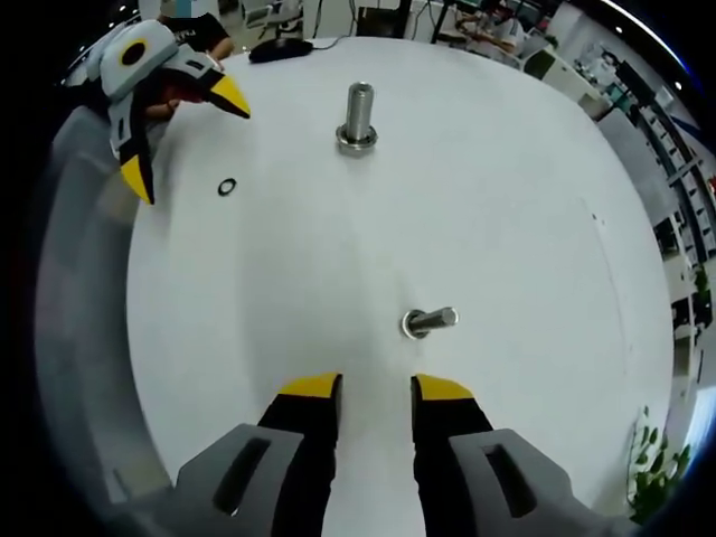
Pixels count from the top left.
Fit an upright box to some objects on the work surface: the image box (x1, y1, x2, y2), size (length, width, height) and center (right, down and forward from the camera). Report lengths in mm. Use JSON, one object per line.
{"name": "silver metal bolt", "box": [401, 308, 459, 339], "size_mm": [18, 16, 61], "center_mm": [38, 29, 127]}

